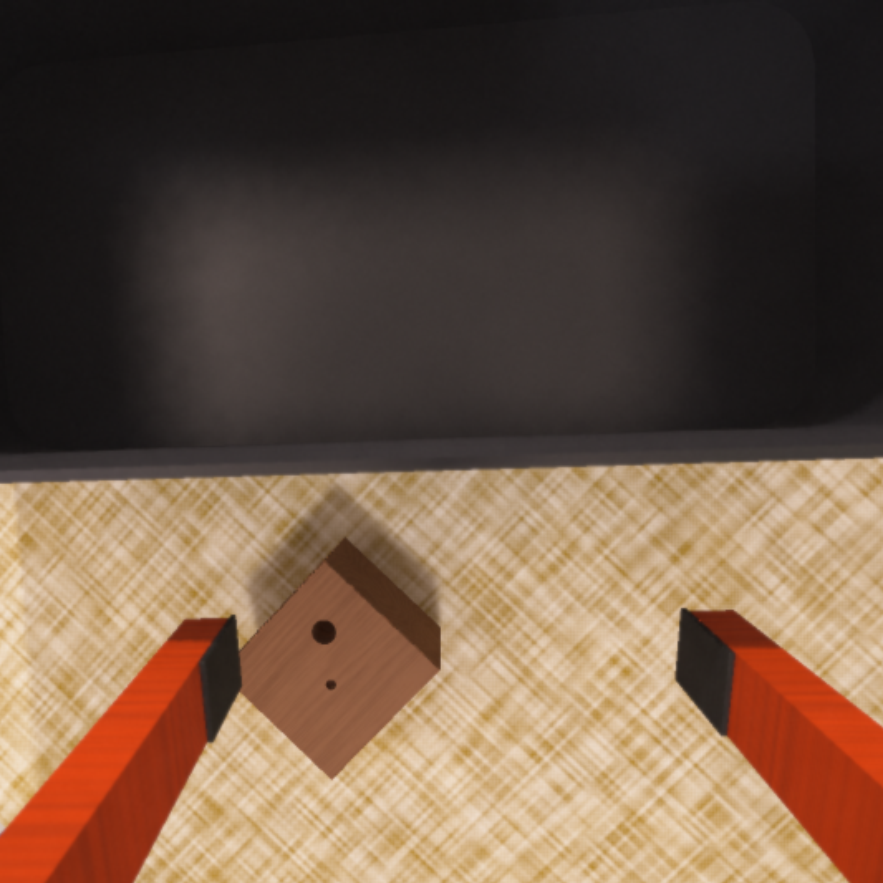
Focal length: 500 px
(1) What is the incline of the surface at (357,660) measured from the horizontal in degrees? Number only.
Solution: 0
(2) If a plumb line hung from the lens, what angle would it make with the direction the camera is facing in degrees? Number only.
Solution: 2
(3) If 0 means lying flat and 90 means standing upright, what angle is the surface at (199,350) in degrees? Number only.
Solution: 0
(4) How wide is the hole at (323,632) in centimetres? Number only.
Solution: 1.0
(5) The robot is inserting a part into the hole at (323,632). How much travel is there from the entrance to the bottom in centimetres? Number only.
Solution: 1.3
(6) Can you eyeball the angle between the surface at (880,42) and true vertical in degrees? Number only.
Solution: 0
